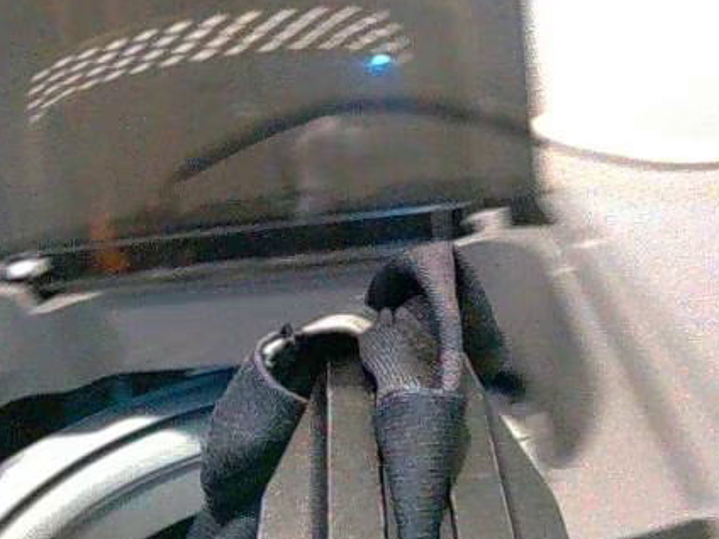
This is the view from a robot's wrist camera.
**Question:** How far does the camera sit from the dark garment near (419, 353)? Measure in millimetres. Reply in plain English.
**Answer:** It's 87 millimetres away.

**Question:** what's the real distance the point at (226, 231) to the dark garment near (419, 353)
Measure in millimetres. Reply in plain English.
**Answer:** Somewhere around 411 millimetres.

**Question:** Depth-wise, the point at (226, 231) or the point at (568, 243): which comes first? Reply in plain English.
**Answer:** That would be the point at (568, 243).

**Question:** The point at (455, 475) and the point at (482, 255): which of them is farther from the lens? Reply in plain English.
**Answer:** The point at (482, 255) is the more distant one.

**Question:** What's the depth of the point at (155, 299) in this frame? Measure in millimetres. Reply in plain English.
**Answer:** I'd say 481 millimetres.

